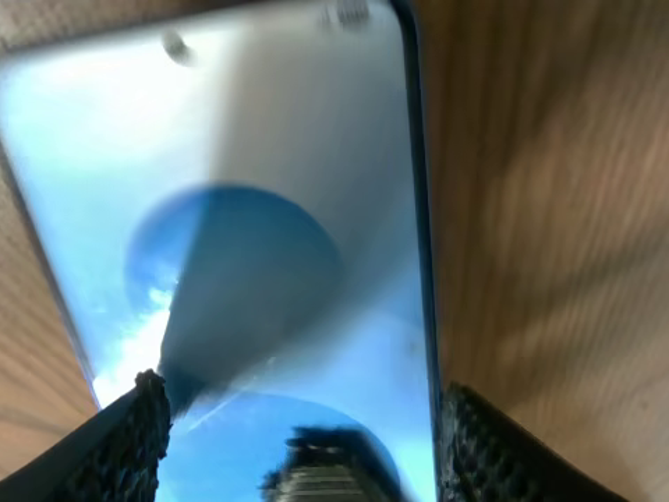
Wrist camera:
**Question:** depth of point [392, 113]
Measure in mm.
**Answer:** 126 mm

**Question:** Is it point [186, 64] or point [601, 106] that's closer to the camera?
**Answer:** point [186, 64]

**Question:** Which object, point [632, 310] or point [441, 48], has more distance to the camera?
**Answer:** point [632, 310]

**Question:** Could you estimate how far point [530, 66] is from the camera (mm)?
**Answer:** 141 mm

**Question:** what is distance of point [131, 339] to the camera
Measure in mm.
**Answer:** 155 mm

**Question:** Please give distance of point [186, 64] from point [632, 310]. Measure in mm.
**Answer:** 259 mm

